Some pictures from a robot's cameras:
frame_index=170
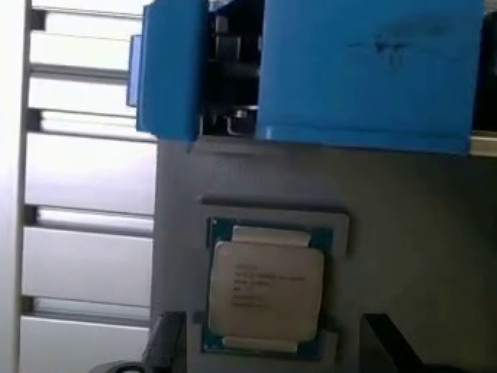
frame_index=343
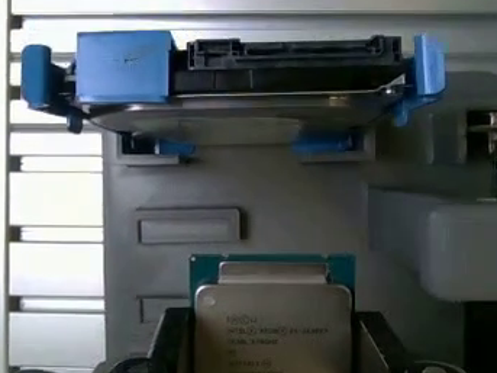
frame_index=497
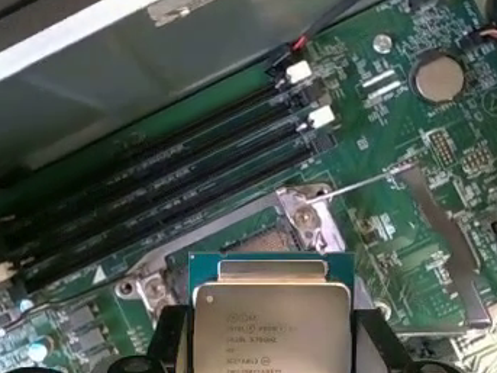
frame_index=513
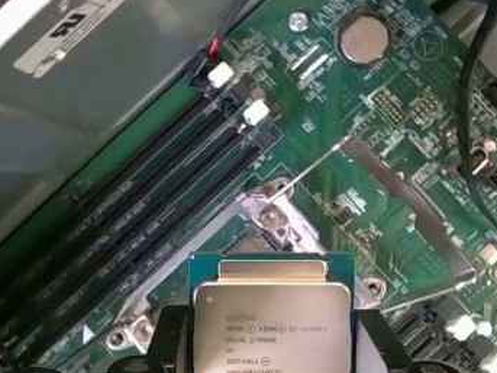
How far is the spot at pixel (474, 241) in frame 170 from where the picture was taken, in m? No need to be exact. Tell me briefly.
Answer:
Roughly 0.23 m from the viewpoint.
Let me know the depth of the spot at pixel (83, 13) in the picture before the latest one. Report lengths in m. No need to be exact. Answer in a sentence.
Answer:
It's roughly 0.10 m from the lens.
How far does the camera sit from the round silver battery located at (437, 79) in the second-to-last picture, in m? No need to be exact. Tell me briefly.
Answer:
Somewhere near 0.24 m.
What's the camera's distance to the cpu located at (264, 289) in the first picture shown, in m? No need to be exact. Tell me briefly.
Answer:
Somewhere near 0.21 m.
